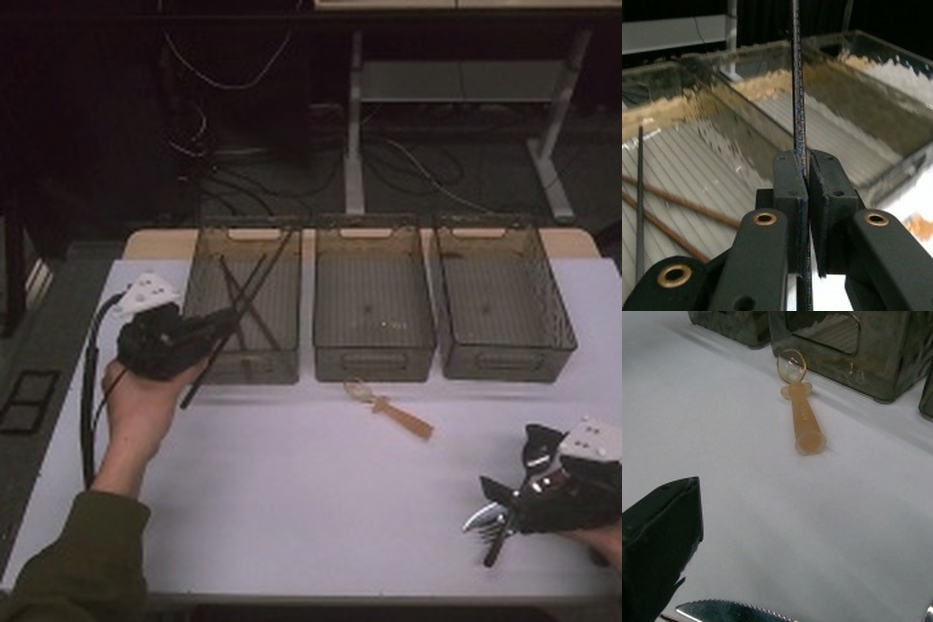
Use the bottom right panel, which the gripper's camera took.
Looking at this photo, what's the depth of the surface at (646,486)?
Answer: That's 19.6 centimeters.
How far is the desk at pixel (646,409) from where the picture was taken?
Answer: 26.4 centimeters or so.
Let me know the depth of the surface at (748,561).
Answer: Maybe 14.7 centimeters.
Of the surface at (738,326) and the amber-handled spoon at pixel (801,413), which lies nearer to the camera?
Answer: Going with the amber-handled spoon at pixel (801,413).
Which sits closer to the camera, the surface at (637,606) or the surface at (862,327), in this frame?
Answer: The surface at (637,606) is closer to the camera.
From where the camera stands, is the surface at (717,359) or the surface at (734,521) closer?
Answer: The surface at (734,521).
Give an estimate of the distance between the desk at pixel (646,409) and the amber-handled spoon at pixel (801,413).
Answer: Around 14.8 centimeters, point to point.
